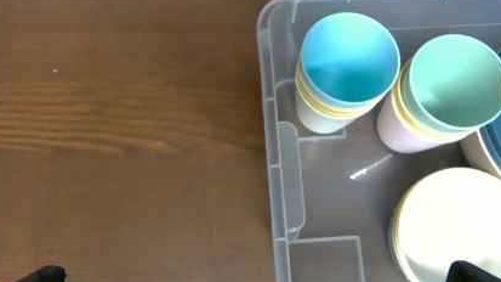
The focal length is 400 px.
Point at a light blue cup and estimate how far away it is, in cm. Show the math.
Position in the image: (351, 60)
Opposite edges: (313, 25), (382, 94)
Size in the image = √((382 - 313)² + (94 - 25)²) = 98 px
Physical size ≈ 7.6 cm
Distance from the camera = focal length · physical size / size in the image = 400 · 7.6 / 98 = 31.0 cm
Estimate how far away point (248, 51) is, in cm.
44.9
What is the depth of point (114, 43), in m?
0.451
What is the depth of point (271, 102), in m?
0.291
